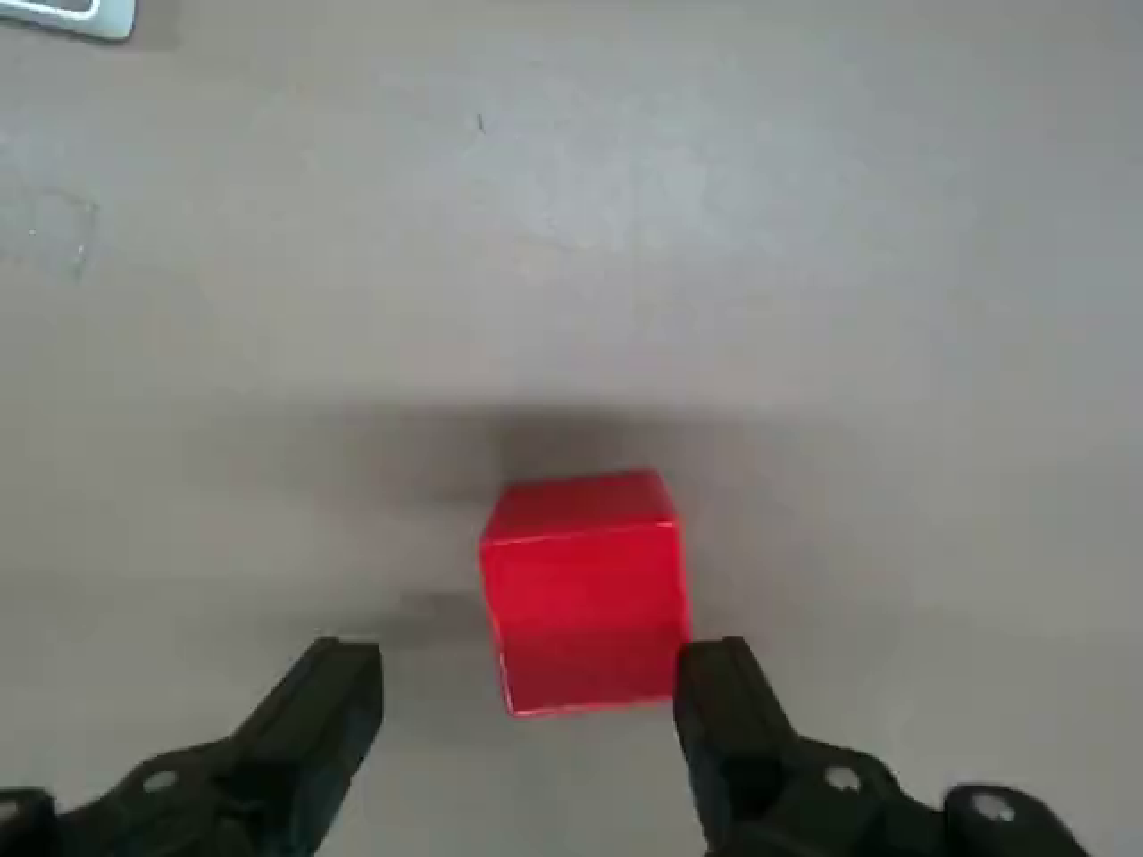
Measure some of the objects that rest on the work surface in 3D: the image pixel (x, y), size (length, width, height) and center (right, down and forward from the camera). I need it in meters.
1. red cube: [584, 582], [0.046, 0.045, 0.052], [0.004, 0.039, 0.185] m

